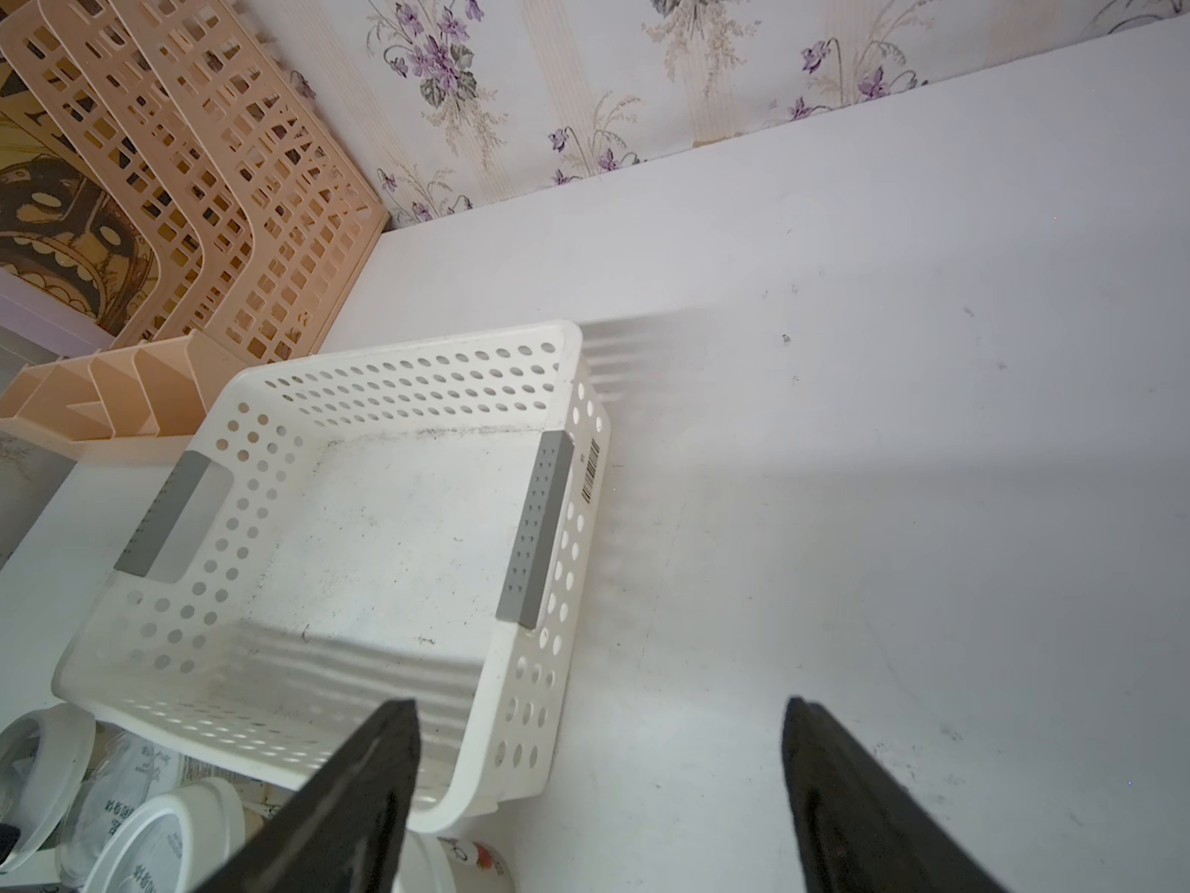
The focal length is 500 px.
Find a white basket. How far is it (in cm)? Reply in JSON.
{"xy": [335, 553], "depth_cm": 36.2}
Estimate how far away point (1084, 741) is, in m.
0.178
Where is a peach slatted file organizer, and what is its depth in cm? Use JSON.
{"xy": [310, 202], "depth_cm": 51.8}
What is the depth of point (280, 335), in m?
0.487
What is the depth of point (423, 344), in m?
0.318
